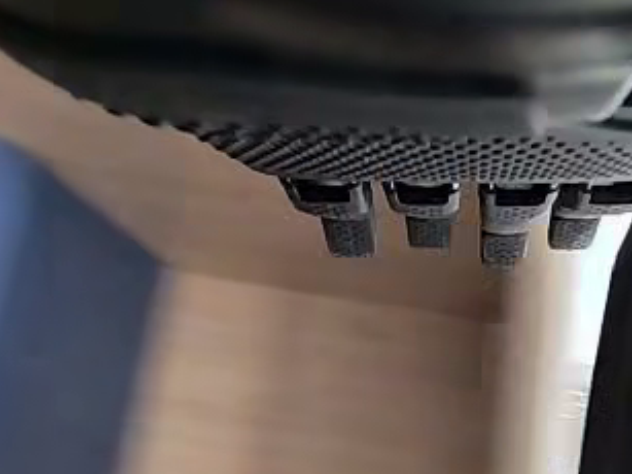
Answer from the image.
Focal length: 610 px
The image puts the surface at (x=340, y=149) at a depth of 7.6 cm.
The distance between the lens and the surface at (x=626, y=376) is 5.0 cm.
Going straight from the surface at (x=480, y=141) to the surface at (x=626, y=376) covers 3.1 cm.
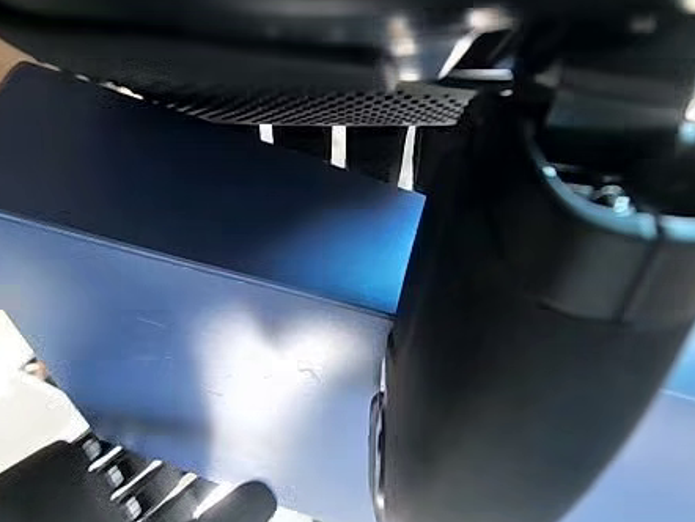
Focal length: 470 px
The image puts the surface at (x=466, y=488) at a depth of 6.1 cm.
The distance between the lens and the surface at (x=150, y=293) is 9.2 cm.
Going straight from the surface at (x=260, y=205) to the surface at (x=319, y=244) covers 1.3 cm.
